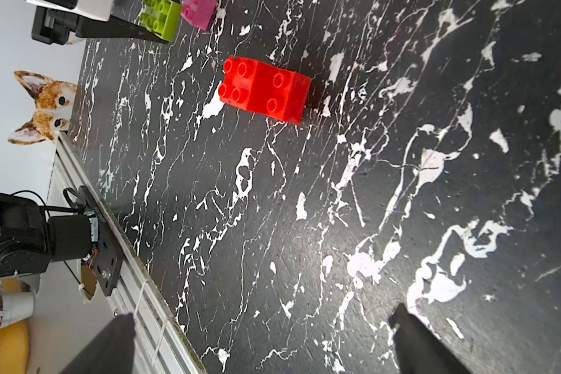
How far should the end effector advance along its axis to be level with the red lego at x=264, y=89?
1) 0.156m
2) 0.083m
1) 0.156m

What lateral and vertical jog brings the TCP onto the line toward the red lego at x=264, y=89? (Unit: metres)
Left by 0.003m, up by 0.015m.

